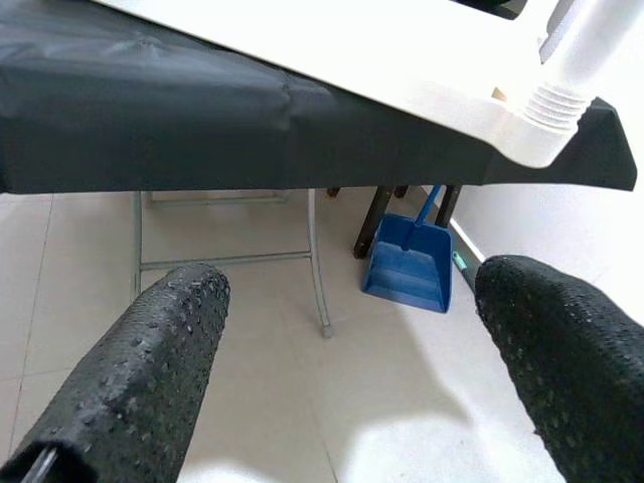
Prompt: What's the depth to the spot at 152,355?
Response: Close to 6.2 centimeters.

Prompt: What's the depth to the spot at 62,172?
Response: Close to 29.2 centimeters.

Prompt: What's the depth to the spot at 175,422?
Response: Close to 6.7 centimeters.

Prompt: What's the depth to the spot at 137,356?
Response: Close to 6.1 centimeters.

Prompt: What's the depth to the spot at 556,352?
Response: Close to 7.3 centimeters.

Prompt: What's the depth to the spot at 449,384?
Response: Close to 91.8 centimeters.

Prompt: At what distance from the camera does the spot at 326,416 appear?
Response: Approximately 82.4 centimeters.

